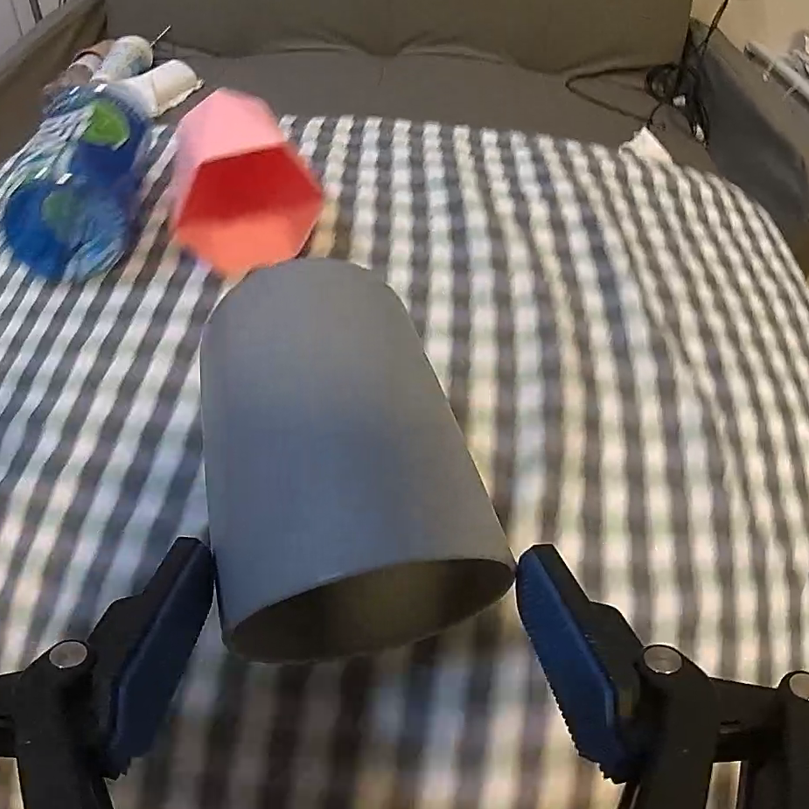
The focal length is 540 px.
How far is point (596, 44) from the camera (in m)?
0.775
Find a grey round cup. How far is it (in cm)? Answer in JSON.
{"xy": [354, 524], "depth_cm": 9.1}
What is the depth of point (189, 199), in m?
0.205
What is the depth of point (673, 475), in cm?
18.5
